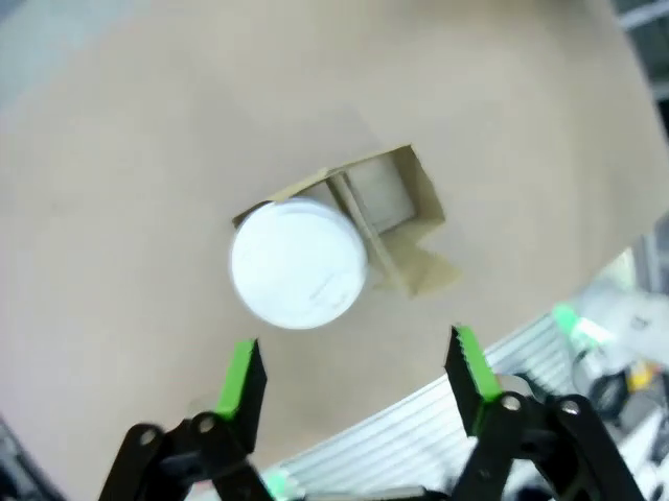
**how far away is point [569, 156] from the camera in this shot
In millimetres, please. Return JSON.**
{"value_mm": 446}

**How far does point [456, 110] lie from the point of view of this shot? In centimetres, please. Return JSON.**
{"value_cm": 41.9}

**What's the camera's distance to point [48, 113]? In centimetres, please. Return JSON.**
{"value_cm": 35.7}

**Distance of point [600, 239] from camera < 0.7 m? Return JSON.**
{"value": true}

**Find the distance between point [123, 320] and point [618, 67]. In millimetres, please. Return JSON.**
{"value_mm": 819}

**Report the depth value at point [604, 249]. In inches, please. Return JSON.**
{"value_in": 18.7}

